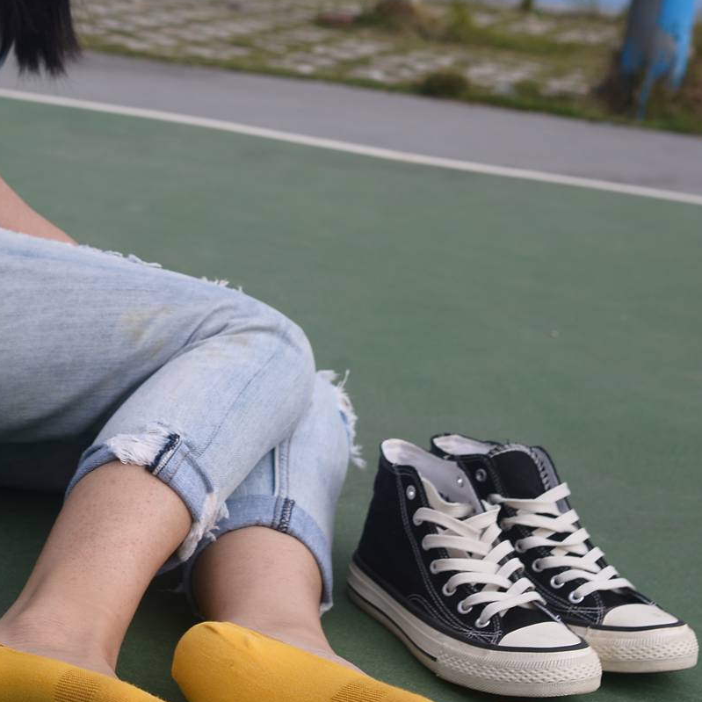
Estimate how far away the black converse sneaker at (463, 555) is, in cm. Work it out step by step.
Opposite edges: (385, 440), (593, 692)
Real size across the line of sight ≈ 25.9 cm
Size in the image = √((593 - 385)² + (692 - 440)²) = 327 px
Focal length ≈ 1790 px
Distance = focal length · real size / size in the image = 1790 · 25.9 / 327 = 141.8 cm
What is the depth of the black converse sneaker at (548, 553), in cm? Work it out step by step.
Opposite edges: (467, 437), (661, 672)
Real size across the line of sight ≈ 25.0 cm
Size in the image = √((661 - 467)² + (672 - 437)²) = 305 px
Distance = focal length · real size / size in the image = 1790 · 25.0 / 305 = 146.7 cm
